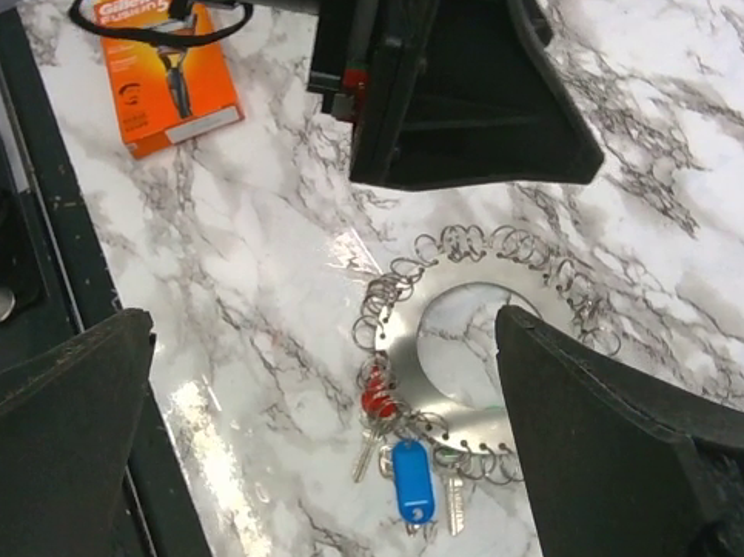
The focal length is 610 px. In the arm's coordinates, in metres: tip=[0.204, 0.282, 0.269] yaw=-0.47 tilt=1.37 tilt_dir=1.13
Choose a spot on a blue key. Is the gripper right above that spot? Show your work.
Blue key: pixel (410, 462)
Going straight down, the gripper lands at: (387, 471)
Error right in the image ≈ 0.015 m
Error up in the image ≈ 0.004 m
Image right, in the arm's axes = (cos(yaw), sin(yaw)) = (cos(-0.47), sin(-0.47)) = (0.892, -0.453)
Image up, in the arm's axes = (-sin(yaw), cos(yaw)) = (0.453, 0.892)
Move = error right * image right + error up * image up = 0.015 * (0.892, -0.453) + 0.004 * (0.453, 0.892) = (0.015, -0.003) m
Goal = tip + move = (0.204, 0.282) + (0.015, -0.003) = (0.219, 0.279) m
Length of the move = sqrt(0.015^2 + (-0.003)^2) = 0.015 m
Lined up (within 0.02 m)? 0.015 < 0.02, so yes
